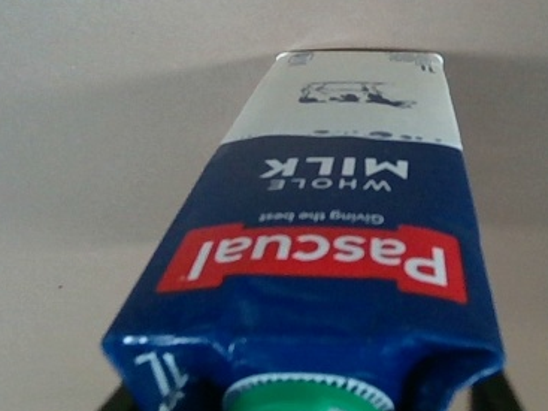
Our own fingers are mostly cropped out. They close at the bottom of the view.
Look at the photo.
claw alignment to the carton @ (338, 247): Right by 0 inches / up by 2 inches.
